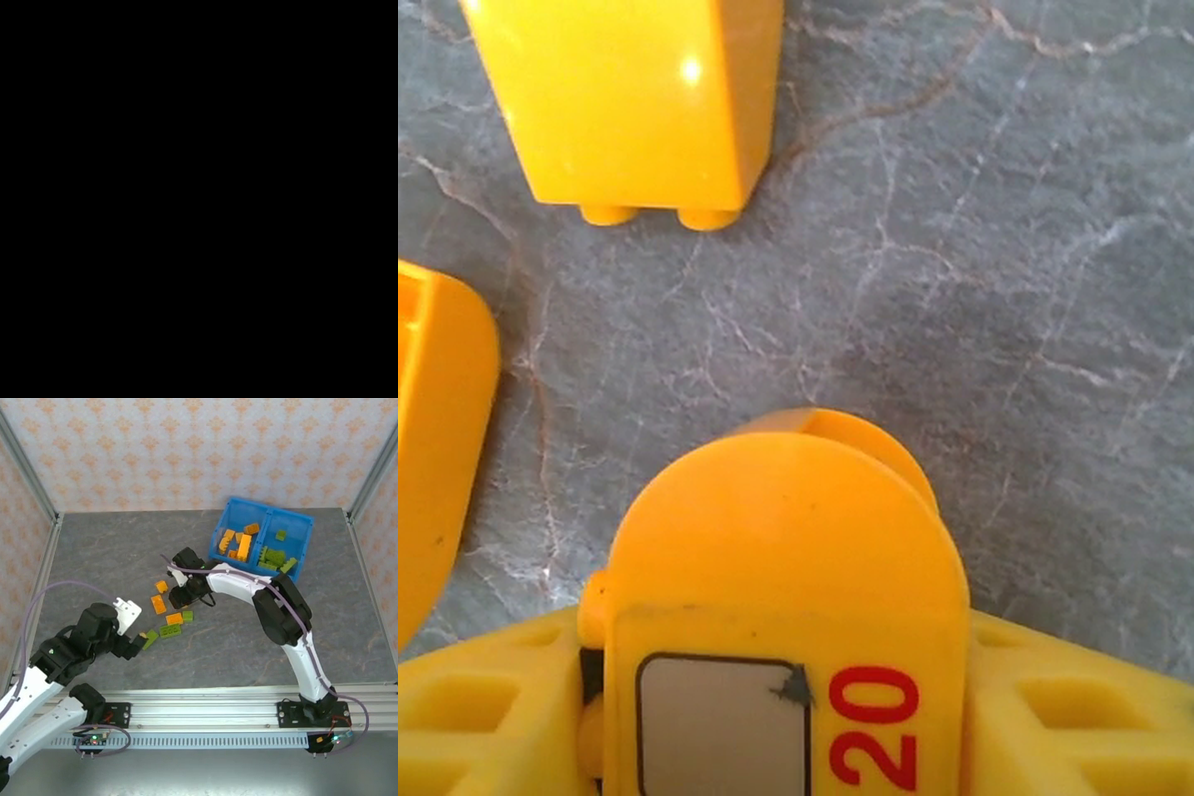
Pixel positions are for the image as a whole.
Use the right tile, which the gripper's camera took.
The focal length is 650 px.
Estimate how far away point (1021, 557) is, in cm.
9.2
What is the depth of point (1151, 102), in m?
0.085
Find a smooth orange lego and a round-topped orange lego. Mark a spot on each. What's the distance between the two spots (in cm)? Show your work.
Smooth orange lego: pixel (632, 100), depth ≈ 7.8 cm
Round-topped orange lego: pixel (788, 532), depth ≈ 6.6 cm
Difference in the image plane ≈ 5.3 cm
Depth difference = 7.8 - 6.6 = 1.2 cm
Distance = √(difference in the image plane² + depth difference²) = √(5.3² + 1.2²) = 5.4 cm
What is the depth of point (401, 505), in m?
0.091
